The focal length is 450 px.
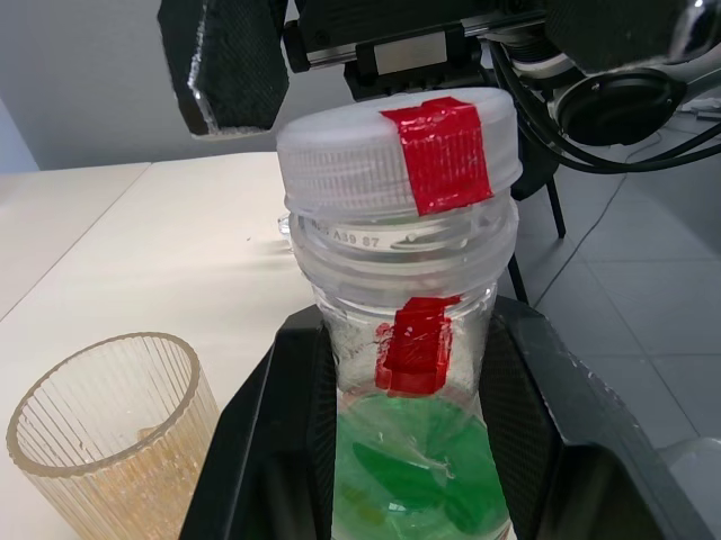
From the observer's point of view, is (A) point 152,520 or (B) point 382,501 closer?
(B) point 382,501

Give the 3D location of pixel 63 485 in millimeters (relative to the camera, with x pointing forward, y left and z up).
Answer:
(147, 100, -73)

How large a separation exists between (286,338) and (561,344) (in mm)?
45

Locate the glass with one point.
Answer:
(114, 433)

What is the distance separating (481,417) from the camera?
0.09 meters

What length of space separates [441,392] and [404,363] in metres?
0.01

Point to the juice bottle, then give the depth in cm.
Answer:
[404,473], 9.1 cm

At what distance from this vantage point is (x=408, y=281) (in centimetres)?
6.6

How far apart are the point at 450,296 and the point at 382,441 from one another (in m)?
0.04

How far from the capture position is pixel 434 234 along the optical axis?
63 millimetres

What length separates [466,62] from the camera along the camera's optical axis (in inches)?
4.70

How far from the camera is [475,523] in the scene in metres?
0.10

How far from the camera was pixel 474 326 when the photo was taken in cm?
7.5

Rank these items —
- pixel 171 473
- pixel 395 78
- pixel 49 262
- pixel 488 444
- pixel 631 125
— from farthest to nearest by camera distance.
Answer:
pixel 49 262
pixel 631 125
pixel 171 473
pixel 395 78
pixel 488 444

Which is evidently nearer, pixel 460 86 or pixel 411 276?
pixel 411 276

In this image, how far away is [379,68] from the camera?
0.12 metres

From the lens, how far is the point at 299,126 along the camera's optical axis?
6.5 centimetres

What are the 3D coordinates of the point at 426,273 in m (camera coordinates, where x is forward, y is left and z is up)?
(0.066, -0.009, -0.001)

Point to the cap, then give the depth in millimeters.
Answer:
(400, 151), 57 millimeters
